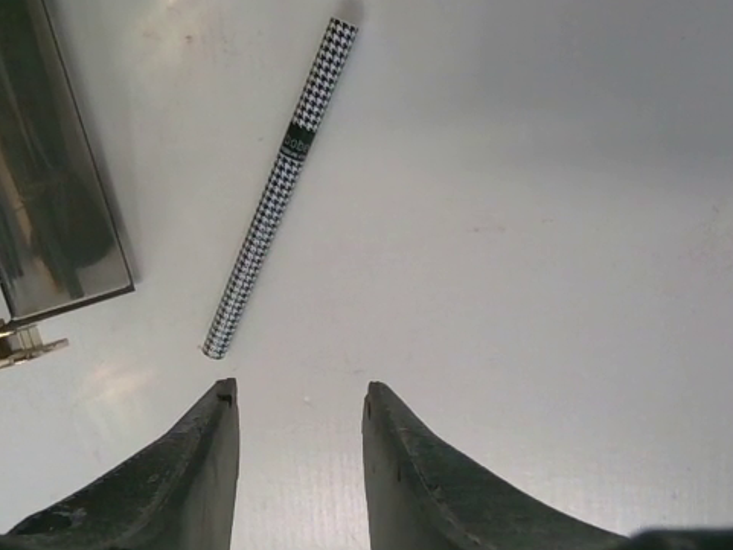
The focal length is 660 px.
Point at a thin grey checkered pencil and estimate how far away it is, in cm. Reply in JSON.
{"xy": [340, 35], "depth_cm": 20.7}
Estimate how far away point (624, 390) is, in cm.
19.6
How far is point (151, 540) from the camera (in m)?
0.066
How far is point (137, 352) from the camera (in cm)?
28.3
